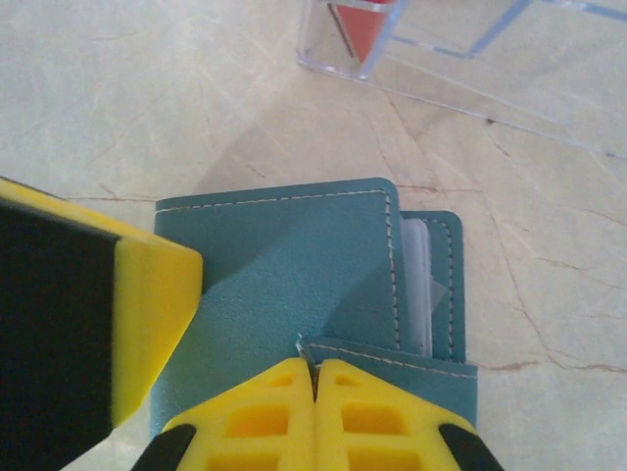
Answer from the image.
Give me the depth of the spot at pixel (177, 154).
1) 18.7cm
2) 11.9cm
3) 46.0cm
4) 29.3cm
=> 2)
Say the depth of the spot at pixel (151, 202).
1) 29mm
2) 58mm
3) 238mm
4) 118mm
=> 4)
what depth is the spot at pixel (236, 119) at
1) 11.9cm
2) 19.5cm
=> 1)
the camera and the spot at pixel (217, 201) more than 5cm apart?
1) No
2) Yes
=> 2)
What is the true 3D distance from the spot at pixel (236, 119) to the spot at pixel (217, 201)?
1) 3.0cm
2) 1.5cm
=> 1)
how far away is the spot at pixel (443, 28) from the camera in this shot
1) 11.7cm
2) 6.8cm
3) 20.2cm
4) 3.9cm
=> 1)
